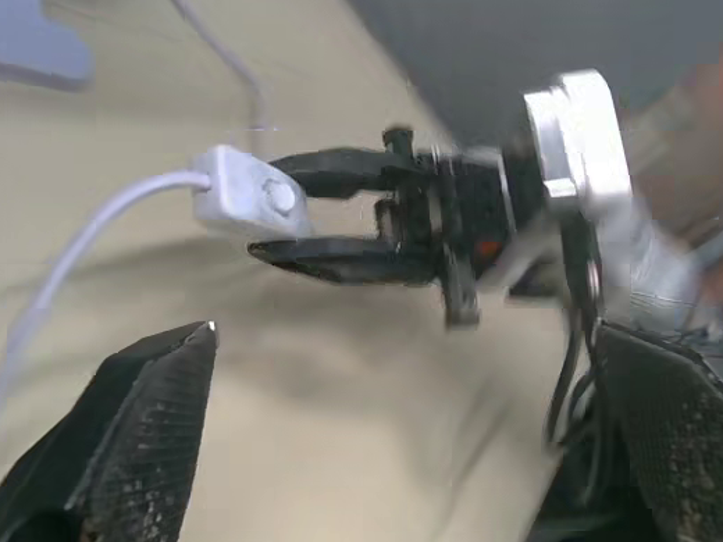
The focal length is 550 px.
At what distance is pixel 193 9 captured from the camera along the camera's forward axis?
39.1cm

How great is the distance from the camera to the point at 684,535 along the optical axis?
73 millimetres

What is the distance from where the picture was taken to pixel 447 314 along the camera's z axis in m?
0.230

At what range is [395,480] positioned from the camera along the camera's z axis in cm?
24.8

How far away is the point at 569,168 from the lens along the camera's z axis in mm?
189

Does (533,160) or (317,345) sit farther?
(317,345)

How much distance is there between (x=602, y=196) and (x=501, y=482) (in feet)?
0.584

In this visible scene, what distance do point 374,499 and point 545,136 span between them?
16.3 centimetres

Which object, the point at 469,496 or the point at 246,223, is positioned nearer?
the point at 246,223

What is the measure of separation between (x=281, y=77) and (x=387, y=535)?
32.8 centimetres

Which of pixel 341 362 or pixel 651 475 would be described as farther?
pixel 341 362

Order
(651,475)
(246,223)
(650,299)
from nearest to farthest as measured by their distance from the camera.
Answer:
(651,475) → (246,223) → (650,299)

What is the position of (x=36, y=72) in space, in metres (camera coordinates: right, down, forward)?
(-0.147, -0.090, 0.249)

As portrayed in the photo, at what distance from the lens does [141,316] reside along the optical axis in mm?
213

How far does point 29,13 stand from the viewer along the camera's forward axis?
9.86 inches

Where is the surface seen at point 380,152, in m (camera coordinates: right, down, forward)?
(0.008, -0.052, 0.243)

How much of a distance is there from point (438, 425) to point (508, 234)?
116 millimetres

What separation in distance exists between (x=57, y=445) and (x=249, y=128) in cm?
30.9

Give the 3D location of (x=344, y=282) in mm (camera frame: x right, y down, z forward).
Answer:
(-7, 5, 235)

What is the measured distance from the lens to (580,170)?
18.7 centimetres

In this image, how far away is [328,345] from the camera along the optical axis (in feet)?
0.899

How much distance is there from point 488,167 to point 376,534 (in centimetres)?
16.2

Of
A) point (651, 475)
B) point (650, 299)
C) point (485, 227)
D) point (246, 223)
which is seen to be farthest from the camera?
point (650, 299)
